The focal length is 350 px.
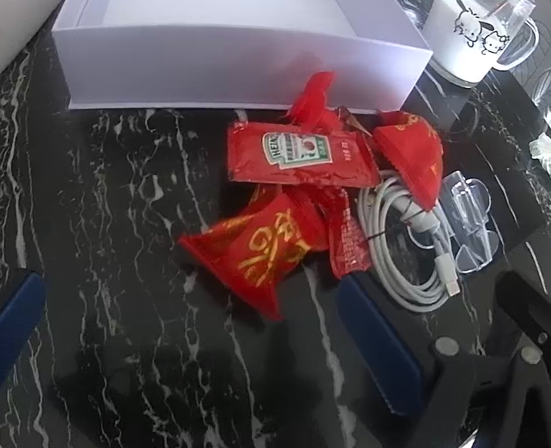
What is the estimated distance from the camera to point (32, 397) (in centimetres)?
11.3

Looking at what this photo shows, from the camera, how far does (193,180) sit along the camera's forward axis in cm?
17.7

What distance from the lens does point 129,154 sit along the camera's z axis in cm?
17.4

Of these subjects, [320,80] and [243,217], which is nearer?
[243,217]

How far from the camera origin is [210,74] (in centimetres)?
17.6

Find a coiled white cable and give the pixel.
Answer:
(409, 248)

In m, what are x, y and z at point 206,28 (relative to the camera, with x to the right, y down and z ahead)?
(-0.030, -0.095, 0.148)

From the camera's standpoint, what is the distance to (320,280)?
0.560 feet

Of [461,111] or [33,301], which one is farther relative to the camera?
[461,111]

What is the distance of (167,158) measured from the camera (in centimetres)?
17.9

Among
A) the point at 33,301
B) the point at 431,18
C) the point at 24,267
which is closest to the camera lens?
the point at 33,301

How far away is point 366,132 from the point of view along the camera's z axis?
0.655 ft

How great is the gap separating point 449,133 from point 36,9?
0.344 m

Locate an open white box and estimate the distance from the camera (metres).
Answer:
[238, 27], 0.150 metres

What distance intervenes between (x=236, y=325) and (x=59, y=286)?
0.275ft

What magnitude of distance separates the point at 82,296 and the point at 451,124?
279 millimetres

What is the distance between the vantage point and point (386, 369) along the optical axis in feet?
0.277

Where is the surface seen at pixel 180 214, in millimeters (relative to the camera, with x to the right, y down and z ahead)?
(-47, -4, 168)

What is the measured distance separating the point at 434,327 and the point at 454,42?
0.220m
